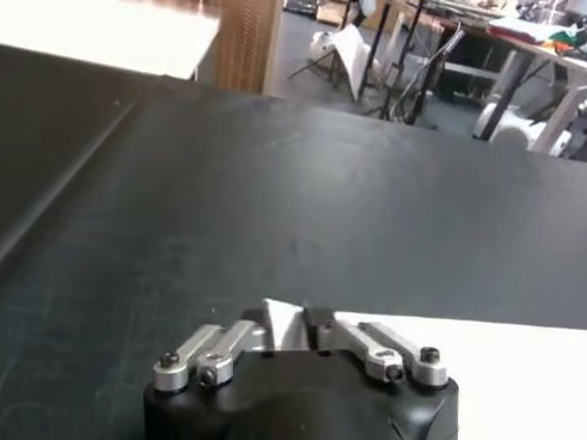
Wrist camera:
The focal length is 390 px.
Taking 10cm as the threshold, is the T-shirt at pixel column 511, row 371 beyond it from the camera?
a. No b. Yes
b.
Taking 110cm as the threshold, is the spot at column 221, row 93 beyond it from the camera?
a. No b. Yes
a.
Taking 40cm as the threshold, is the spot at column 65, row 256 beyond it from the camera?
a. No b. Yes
a.
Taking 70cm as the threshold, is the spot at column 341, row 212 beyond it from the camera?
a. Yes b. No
b.
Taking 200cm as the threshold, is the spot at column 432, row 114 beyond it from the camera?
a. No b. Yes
b.
